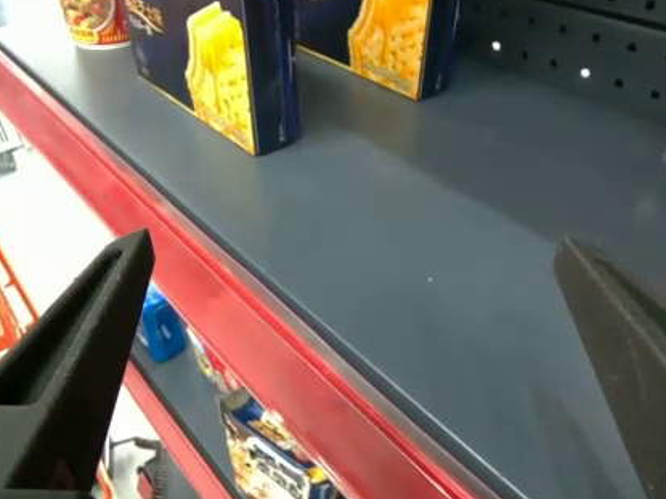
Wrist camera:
Query: Tell me the distance from the camera to the shelf at (451, 249). In cm, please. Use a full sentence.
Result: From the lens, the shelf at (451, 249) is about 24.1 cm away.
Query: Which is nearer in depth, point (366, 212) or point (289, 113)? Use a full sentence.
Result: In this photo, of point (366, 212) and point (289, 113), the one closer to the camera is point (366, 212).
Query: how much farther is point (156, 483) compared to point (284, 106)
In cm, please. Use a full sentence.
Result: In this image, point (156, 483) is behind point (284, 106) by roughly 63.3 cm.
Query: Order point (432, 440) and point (206, 84) by distance to the camera: which is closest? Use a full sentence.
Result: Of point (432, 440) and point (206, 84), nearest the camera position is point (432, 440).
